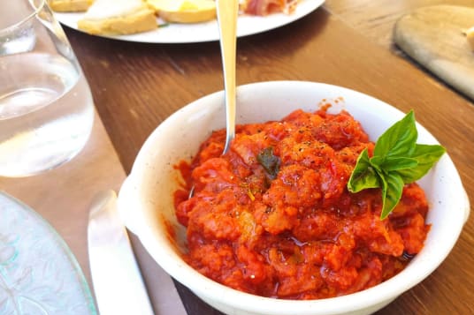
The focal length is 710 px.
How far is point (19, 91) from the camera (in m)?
0.413
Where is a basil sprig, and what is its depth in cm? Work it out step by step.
Position in the image: (393, 163)
Endpoints: (355, 192), (416, 132)
Size in pixels = sqrt((416 - 355)^2 + (192 - 132)^2) = 86 px
True size ≈ 4.1 cm
Depth = focal length * true size / size in pixels = 710 * 4.1 / 86 = 33.8 cm
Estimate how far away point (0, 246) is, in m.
0.362
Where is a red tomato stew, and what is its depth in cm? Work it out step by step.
Position in the image: (294, 212)
Endpoints: (178, 191), (425, 235)
Size in pixels = sqrt((425 - 178)^2 + (235 - 191)^2) = 251 px
True size ≈ 11.8 cm
Depth = focal length * true size / size in pixels = 710 * 11.8 / 251 = 33.4 cm
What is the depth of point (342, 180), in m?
0.333
